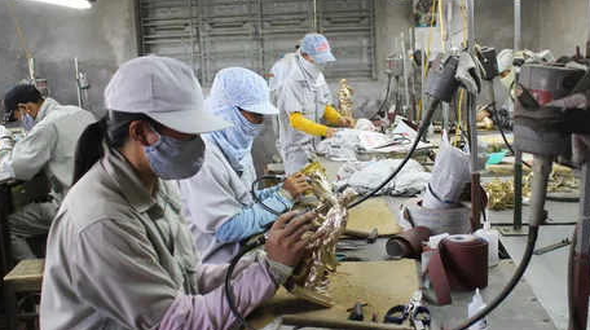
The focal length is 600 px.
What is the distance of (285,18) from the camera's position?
8.82 m

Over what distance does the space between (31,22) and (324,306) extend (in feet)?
28.5

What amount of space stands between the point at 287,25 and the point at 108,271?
7.80m

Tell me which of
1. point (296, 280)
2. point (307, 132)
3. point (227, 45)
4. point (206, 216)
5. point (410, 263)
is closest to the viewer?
point (296, 280)

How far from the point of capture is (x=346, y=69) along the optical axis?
8935mm

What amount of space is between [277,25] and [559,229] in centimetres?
670

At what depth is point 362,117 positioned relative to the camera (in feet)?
29.2

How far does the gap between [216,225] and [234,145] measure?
40 cm

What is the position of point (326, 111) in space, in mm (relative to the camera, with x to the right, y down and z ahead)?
(311, -517, 5826)

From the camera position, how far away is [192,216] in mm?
2506

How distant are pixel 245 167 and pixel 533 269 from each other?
1.34 m

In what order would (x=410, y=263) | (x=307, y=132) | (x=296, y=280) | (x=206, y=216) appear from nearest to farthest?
1. (x=296, y=280)
2. (x=410, y=263)
3. (x=206, y=216)
4. (x=307, y=132)

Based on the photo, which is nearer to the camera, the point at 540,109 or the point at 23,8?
the point at 540,109

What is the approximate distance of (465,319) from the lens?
1691 mm

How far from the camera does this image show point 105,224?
1402 mm

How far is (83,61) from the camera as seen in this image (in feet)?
29.6

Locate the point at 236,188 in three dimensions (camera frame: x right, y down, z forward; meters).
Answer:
(-0.26, 0.10, 2.62)

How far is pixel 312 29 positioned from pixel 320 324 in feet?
24.8

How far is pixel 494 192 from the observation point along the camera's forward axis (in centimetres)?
318

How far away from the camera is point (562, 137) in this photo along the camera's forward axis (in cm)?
106

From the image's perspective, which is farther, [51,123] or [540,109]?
[51,123]

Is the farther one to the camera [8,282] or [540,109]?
[8,282]

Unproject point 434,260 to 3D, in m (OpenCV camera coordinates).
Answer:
(0.44, 0.30, 1.84)
